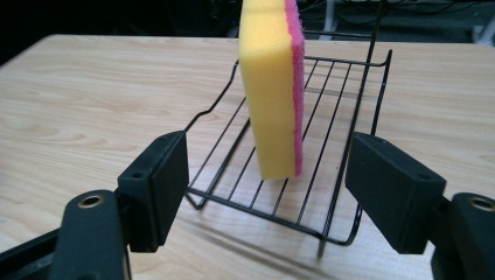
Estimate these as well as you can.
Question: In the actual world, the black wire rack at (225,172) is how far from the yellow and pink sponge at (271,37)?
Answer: 15.5 centimetres

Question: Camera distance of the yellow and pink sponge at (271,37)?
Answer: 11.7 centimetres

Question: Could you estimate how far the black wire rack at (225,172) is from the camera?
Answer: 24.6 centimetres

